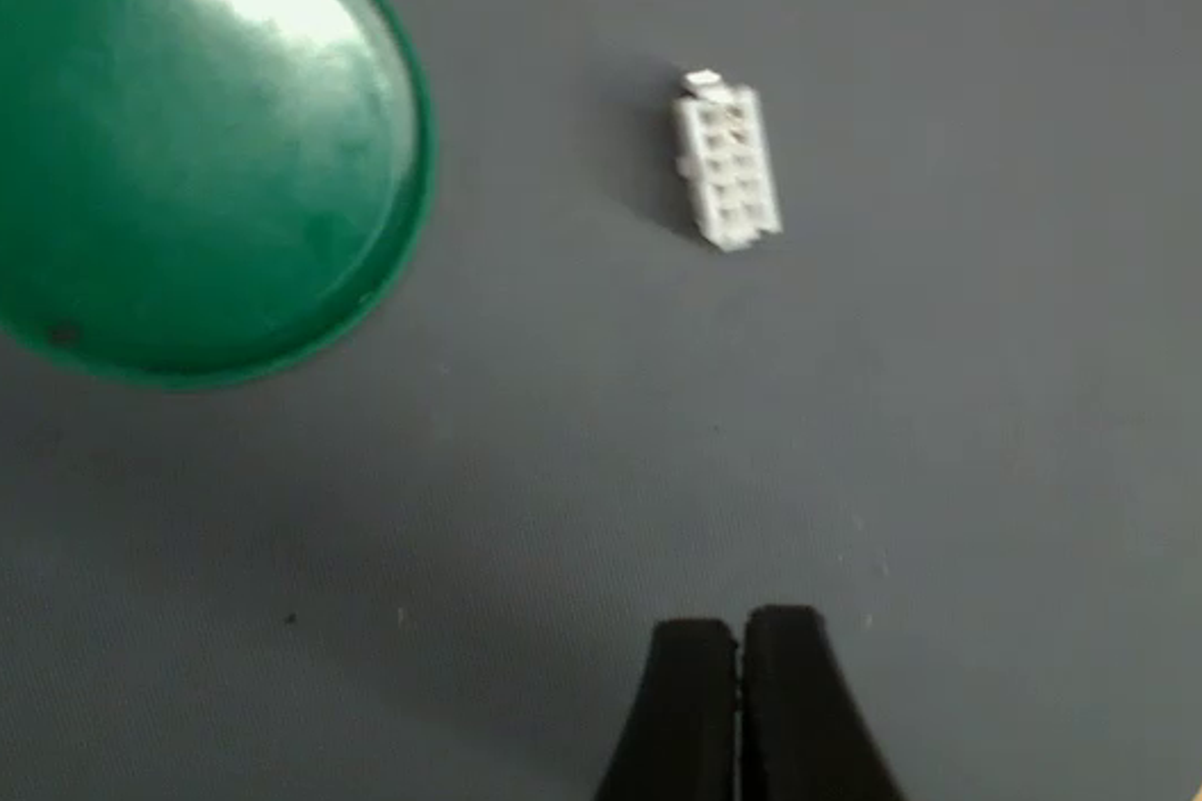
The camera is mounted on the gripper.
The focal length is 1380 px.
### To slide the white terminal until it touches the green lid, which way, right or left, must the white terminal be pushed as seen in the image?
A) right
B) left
B)

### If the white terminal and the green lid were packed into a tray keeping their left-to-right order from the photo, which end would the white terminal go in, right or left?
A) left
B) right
B)

